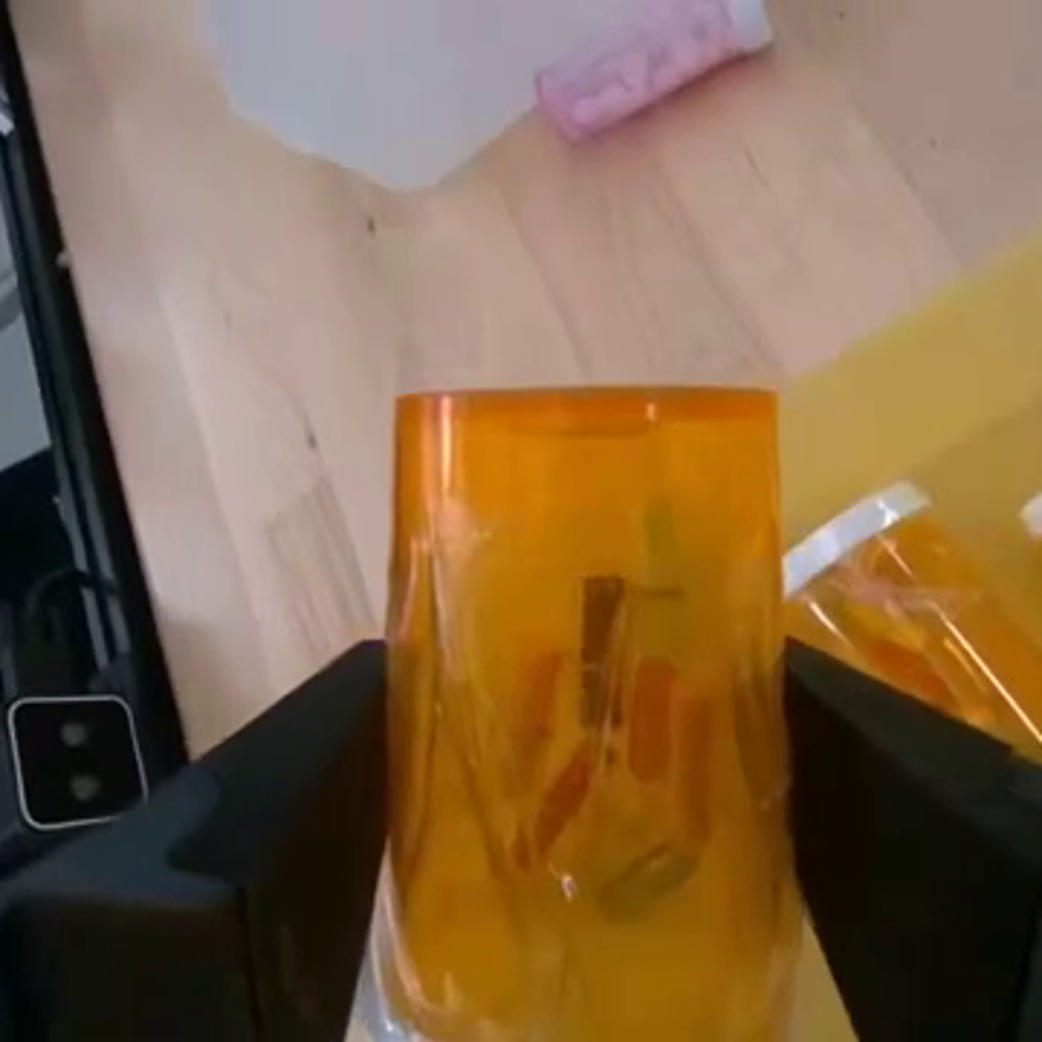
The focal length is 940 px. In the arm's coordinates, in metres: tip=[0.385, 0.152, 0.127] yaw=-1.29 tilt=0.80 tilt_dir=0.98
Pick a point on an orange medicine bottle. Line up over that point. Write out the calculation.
Orange medicine bottle: at (583, 681)
Where the gripper would land: (595, 683)
Gap right in the picture ≈ 0.010 m
Gap up in the picture ≈ -0.001 m
Picture right, in the arm's axes = (cos(yaw), sin(yaw)) = (cos(-1.29), sin(-1.29)) = (0.277, -0.961)
Picture up, in the arm's axes = (-sin(yaw), cos(yaw)) = (0.961, 0.277)
Move = gap right · picture right + gap up · picture up = 0.010 · (0.277, -0.961) + (-0.001) · (0.961, 0.277) = (0.002, -0.010) m
New position = tip + move = (0.385, 0.152) + (0.002, -0.010) = (0.387, 0.142) m
Length of the move = √(0.002² + (-0.010)²) = 0.010 m
Lined up to begin with (within 0.02 m)? 0.010 < 0.02, so yes
